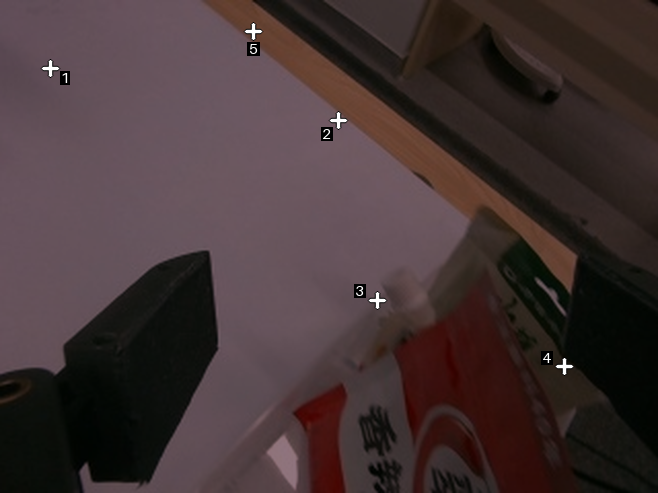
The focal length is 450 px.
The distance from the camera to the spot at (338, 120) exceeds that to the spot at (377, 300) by 11.9 centimetres.
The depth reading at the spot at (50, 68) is 45.9 centimetres.
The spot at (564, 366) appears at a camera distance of 26.2 centimetres.
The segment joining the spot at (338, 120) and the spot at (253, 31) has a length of 19.5 centimetres.
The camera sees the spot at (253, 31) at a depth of 59.3 centimetres.
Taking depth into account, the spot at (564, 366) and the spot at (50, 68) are 52.9 centimetres apart.
